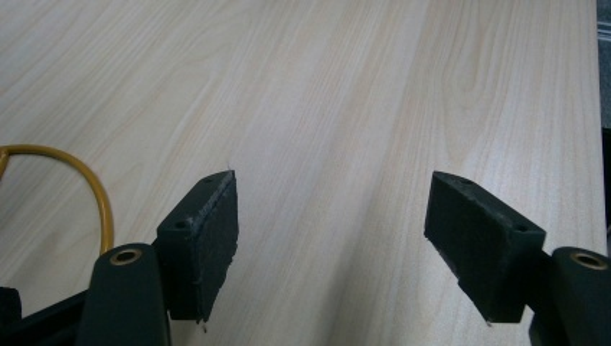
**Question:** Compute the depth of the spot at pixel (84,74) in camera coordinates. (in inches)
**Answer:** 8.7

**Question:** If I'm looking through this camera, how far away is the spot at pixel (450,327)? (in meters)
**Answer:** 0.132

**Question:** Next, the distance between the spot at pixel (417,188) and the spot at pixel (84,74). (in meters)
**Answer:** 0.237

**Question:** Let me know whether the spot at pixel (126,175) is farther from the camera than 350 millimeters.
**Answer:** No.

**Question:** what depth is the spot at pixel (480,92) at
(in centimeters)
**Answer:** 18.6

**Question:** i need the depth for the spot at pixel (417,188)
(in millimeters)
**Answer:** 162

